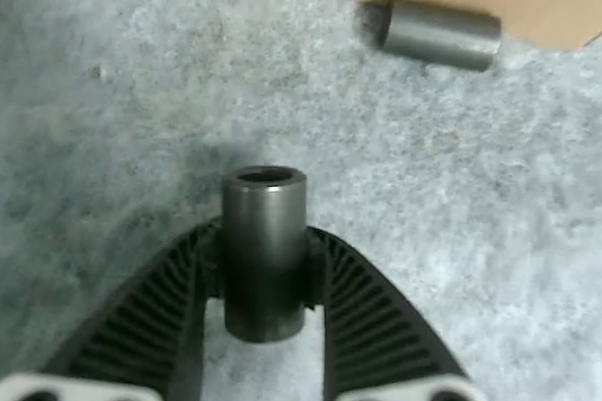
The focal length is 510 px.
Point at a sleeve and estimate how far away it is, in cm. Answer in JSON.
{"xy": [265, 207], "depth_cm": 10.6}
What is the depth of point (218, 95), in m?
0.159
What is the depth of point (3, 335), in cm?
13.3
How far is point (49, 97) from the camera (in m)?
0.153
